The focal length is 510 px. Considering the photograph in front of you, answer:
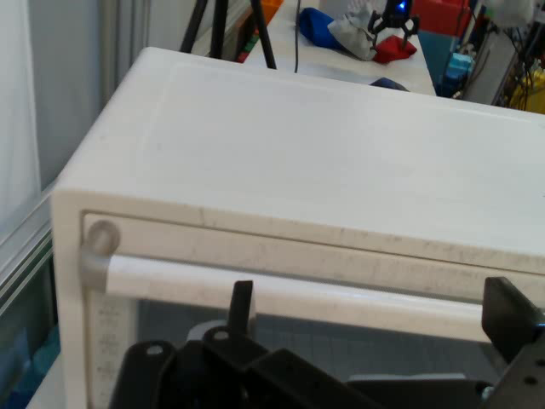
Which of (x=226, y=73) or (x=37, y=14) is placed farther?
(x=37, y=14)

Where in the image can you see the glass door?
(358, 349)

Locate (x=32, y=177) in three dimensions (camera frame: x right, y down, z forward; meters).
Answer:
(-0.414, -0.045, 0.895)

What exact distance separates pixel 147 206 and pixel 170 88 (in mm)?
209

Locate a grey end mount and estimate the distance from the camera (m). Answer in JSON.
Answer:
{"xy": [101, 247], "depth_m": 0.338}

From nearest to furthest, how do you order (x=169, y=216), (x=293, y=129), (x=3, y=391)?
1. (x=169, y=216)
2. (x=293, y=129)
3. (x=3, y=391)

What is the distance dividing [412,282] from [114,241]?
0.218 m

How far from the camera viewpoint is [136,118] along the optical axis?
44.9 centimetres

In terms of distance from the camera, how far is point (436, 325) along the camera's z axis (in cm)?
34.2

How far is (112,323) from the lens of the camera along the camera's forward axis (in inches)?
15.86

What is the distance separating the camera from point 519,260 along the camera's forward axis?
0.382 meters

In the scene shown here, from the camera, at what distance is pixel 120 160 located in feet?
1.267

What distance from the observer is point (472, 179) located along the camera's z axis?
467mm

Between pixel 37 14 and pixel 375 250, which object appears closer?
pixel 375 250

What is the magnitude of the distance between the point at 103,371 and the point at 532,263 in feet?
1.137

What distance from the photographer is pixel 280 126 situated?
1.621 ft

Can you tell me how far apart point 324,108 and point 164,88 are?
0.549 ft

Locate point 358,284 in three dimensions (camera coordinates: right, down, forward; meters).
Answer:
(0.064, 0.060, 0.386)

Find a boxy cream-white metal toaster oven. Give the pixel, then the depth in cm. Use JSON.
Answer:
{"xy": [324, 163], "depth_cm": 44.5}

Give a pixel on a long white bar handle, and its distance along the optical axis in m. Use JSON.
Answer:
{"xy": [299, 294], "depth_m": 0.331}

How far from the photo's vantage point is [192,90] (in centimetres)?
53.0
